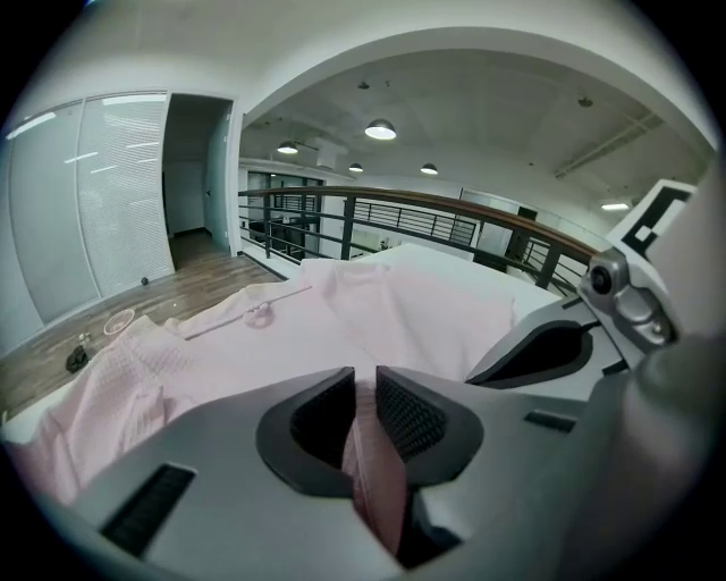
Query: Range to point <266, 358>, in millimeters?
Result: about 115 millimeters
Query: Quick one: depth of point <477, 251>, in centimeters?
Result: about 81.9 centimeters
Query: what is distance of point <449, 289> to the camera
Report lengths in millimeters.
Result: about 242 millimeters
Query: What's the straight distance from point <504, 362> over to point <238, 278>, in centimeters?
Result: about 221.6 centimeters
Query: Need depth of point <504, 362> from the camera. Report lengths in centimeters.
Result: about 8.6 centimeters
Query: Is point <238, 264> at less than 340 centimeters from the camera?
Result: yes
